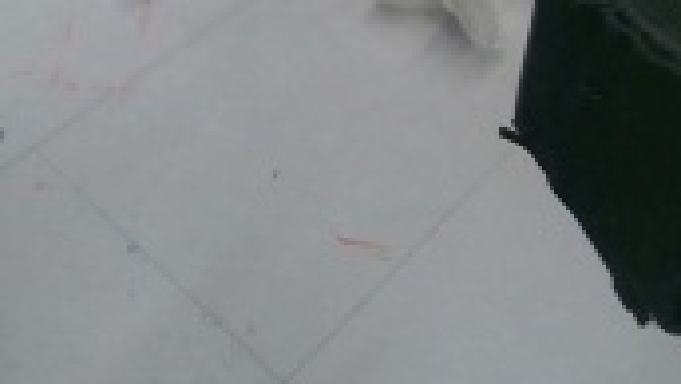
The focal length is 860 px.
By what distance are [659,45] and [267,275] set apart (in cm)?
13.7

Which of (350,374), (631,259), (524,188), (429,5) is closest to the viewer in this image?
(631,259)

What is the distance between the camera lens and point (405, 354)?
205 millimetres

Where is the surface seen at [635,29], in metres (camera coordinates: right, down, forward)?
(0.030, -0.017, 0.091)

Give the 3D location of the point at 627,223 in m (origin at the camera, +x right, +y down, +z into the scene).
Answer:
(0.029, 0.003, 0.096)

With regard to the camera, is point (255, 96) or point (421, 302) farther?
point (255, 96)

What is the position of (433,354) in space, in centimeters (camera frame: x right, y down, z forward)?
(2.0, 3.6, 20.6)

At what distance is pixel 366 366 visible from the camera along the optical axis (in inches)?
7.95

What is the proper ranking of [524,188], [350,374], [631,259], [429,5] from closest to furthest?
1. [631,259]
2. [350,374]
3. [524,188]
4. [429,5]

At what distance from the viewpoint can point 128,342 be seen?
196mm

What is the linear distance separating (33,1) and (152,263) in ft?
0.338

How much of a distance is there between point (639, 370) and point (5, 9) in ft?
0.653

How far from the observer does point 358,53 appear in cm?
25.9

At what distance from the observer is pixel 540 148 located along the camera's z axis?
0.111 meters

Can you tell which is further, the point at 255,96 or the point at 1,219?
the point at 255,96

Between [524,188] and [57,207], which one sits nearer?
[57,207]

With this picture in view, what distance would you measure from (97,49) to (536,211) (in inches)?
5.17

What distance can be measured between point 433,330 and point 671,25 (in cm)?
12.8

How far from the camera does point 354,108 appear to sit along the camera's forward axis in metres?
0.246

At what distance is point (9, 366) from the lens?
18.8cm

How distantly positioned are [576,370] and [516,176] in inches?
2.11

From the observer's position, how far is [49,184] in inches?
8.56

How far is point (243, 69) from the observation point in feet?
0.819
